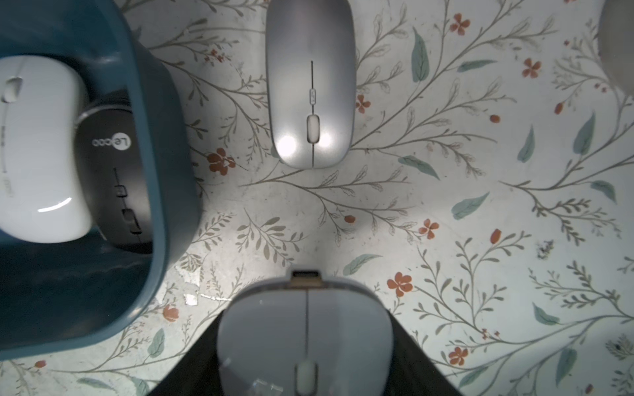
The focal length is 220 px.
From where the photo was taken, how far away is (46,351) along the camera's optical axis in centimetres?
10.5

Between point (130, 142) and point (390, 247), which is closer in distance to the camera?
point (130, 142)

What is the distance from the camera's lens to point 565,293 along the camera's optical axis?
0.595ft

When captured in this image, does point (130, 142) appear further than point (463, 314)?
No

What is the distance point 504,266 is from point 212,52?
0.879ft

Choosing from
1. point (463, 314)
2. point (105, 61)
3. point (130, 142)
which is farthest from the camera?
point (463, 314)

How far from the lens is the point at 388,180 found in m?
0.168

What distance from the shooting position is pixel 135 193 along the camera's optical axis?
13.0cm

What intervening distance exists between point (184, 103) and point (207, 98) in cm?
1.7

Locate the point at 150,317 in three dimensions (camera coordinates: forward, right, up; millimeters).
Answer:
(171, -121, -89)

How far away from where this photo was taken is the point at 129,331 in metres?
0.171

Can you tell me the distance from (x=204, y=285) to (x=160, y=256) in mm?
82

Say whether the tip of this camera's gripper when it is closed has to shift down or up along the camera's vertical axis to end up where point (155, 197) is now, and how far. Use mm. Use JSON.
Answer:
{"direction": "up", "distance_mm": 49}

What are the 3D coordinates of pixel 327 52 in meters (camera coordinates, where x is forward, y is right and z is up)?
(0.135, 0.012, 0.080)

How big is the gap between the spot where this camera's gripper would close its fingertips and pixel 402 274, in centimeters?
11.0

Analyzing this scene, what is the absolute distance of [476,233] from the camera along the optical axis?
0.572 feet

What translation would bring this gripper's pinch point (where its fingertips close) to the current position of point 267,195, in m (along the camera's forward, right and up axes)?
(0.070, -0.030, 0.050)

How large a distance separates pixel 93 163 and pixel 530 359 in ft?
1.137

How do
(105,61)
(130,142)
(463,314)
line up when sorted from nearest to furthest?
(130,142)
(105,61)
(463,314)

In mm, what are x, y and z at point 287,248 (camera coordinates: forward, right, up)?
(170, -15, -39)

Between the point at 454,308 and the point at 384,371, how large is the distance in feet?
0.491

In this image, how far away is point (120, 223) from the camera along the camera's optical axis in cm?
13.4

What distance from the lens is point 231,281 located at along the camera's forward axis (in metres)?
0.170

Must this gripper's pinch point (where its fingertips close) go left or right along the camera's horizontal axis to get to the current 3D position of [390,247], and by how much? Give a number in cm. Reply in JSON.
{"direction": "right", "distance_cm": 6.4}

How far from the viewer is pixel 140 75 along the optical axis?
96 mm

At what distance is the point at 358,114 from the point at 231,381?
0.511ft

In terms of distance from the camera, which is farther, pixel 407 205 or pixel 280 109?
pixel 407 205
